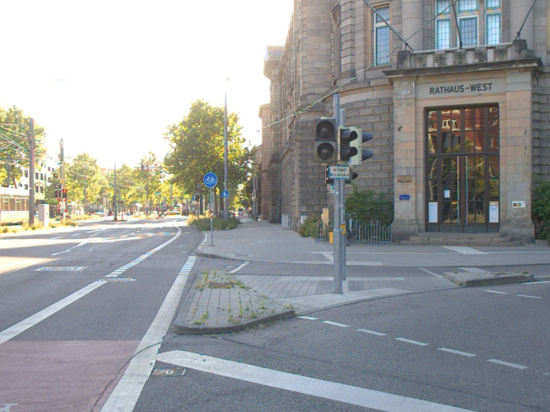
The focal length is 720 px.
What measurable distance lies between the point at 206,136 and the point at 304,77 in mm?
31740

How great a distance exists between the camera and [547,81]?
1153 inches

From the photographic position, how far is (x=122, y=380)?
6529mm

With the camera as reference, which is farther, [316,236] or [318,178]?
[318,178]

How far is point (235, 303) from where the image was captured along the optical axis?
10.8 metres

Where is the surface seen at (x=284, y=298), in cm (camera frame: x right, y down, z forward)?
(16, 152, 1225)

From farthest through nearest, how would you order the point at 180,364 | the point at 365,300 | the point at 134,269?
the point at 134,269
the point at 365,300
the point at 180,364

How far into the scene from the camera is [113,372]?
6767 millimetres

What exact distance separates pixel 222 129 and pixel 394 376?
70.1 metres

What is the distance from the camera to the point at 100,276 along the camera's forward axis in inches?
669

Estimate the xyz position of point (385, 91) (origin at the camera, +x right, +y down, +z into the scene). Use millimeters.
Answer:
(4971, -4907, 32051)

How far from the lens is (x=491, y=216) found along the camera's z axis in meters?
29.4

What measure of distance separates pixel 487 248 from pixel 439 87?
6.94 m

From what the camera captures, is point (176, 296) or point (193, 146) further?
point (193, 146)

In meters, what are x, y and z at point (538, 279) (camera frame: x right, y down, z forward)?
(5.71, 1.51, 15.35)

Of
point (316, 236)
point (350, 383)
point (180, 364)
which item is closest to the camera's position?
point (350, 383)

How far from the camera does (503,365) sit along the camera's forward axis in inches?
285

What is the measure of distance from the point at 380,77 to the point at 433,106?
12.3 ft

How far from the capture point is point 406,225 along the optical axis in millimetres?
29898

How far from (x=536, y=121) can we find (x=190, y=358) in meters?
24.9

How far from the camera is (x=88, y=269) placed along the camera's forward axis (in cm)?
1862

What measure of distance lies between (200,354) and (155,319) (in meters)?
2.68

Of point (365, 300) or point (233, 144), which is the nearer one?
point (365, 300)
